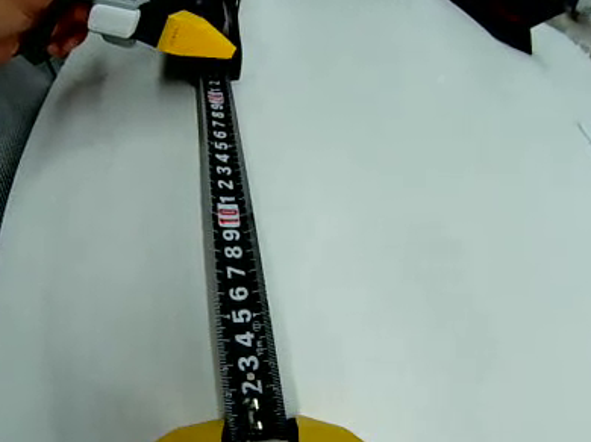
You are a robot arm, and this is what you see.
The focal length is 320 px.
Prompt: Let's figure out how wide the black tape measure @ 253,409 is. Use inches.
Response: 0.8 in.

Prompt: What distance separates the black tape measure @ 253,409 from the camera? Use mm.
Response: 105 mm.

